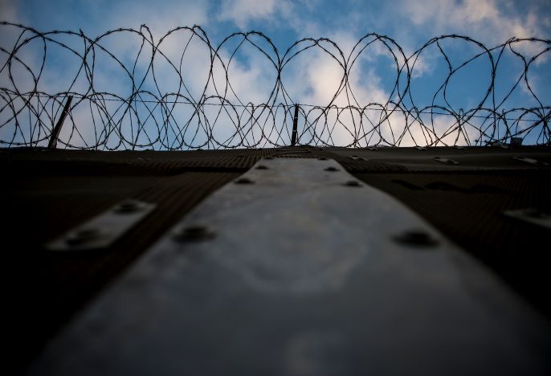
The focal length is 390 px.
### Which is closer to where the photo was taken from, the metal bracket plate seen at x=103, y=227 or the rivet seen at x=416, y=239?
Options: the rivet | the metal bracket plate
the rivet

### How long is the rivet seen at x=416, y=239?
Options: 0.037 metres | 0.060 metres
0.037 metres

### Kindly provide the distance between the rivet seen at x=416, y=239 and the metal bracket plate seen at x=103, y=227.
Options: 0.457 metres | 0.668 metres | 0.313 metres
0.313 metres

